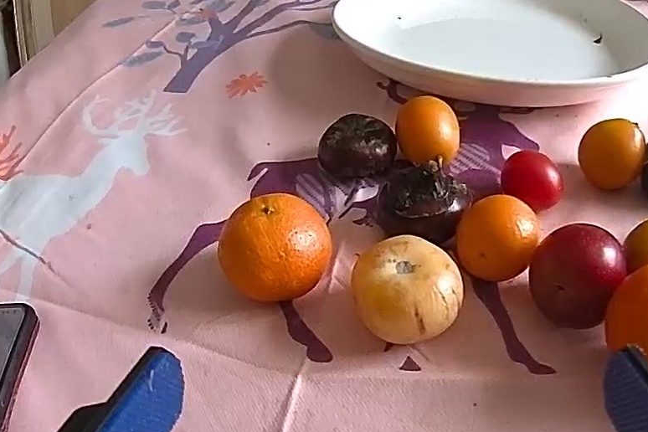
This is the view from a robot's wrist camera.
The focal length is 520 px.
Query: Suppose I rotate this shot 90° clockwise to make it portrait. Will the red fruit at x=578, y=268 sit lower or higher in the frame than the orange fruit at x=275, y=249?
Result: Lower.
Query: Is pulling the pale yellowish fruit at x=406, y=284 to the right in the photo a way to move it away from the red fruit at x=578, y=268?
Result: No.
